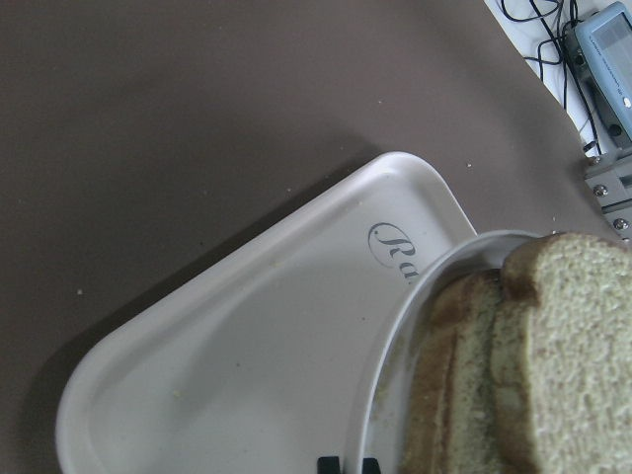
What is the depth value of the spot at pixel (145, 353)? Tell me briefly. Maybe 170 mm.
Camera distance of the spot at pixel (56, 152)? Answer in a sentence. The depth is 176 mm.
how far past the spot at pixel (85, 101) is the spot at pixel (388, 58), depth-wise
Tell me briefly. Approximately 101 mm.
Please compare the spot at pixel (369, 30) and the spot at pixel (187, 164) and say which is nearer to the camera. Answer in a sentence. The spot at pixel (187, 164) is closest.
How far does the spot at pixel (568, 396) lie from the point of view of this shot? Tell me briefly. Roughly 177 mm from the viewpoint.
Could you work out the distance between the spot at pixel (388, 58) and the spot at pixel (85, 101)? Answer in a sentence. They're about 180 mm apart.
